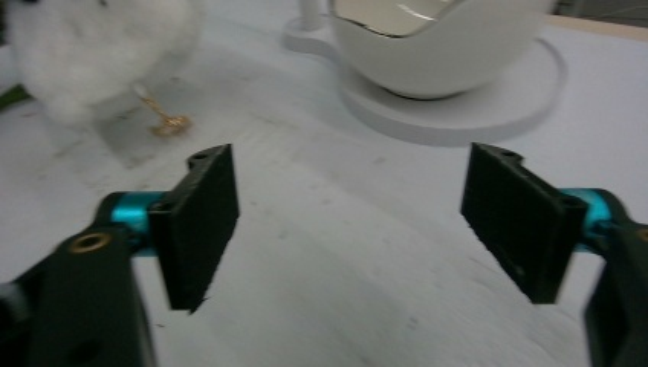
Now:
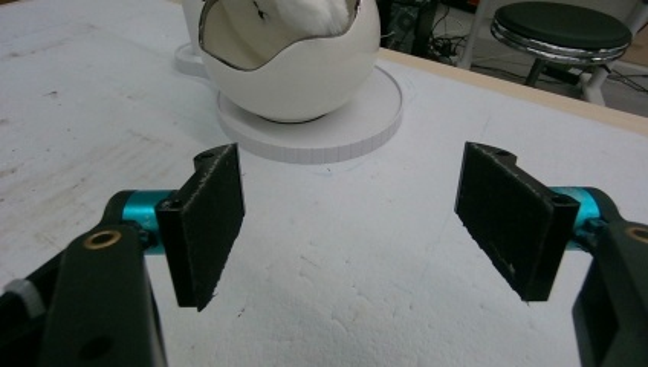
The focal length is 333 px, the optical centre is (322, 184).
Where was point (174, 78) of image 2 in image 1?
[286, 57]
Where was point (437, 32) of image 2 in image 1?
out of view
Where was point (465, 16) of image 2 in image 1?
out of view
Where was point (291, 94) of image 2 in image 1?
[444, 64]
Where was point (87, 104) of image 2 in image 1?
[207, 88]
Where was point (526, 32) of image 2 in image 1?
out of view
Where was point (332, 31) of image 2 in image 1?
out of view
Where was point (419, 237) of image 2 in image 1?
hidden
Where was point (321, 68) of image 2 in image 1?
[489, 29]
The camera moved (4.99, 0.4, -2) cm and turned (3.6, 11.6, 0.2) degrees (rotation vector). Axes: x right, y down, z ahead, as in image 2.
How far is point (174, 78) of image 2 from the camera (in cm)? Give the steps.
Same point in image 1: (286, 57)
Lens distortion: small
With the camera's turn undone = (286, 57) rotated by (-3.6, -11.6, -0.2) degrees = (216, 76)
Parallax in x = 216 - 174 = 42 px
Pixels from centre = 216 - 322 = -106 px
Depth = (focal length * move right - pixels from centre * move ahead) / parallax = (333 * 4.99 - (-106) * (-2)) / 42 = (1661.67 - 212) / 42 = 1449.67 / 42 = 34.5 cm
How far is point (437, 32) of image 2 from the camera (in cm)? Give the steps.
Same point in image 1: out of view, so can't triangulate
Depth by eye ~ 201.5 cm
